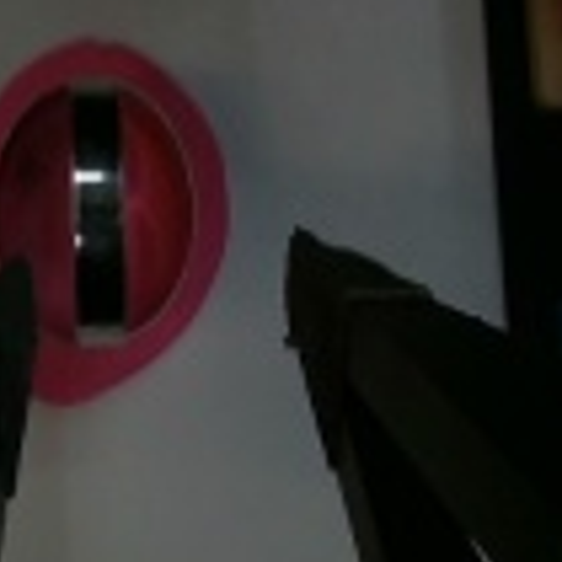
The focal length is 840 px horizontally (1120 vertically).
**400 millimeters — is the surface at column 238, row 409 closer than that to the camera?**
Yes

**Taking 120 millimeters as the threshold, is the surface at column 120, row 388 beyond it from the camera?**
Yes

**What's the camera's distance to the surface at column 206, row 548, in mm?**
Approximately 270 millimeters.

